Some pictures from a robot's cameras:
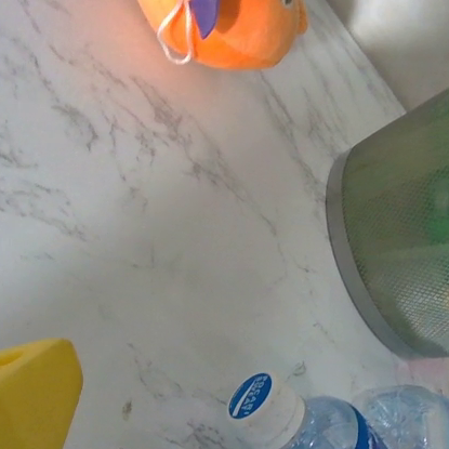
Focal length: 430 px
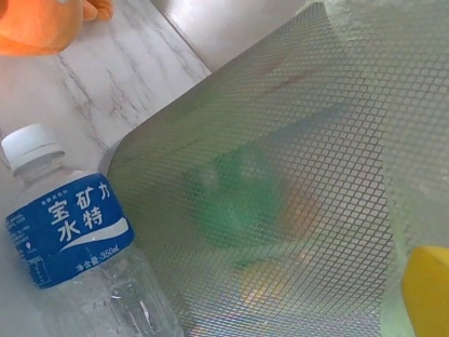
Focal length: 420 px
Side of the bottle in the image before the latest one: right.
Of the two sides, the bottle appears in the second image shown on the left.
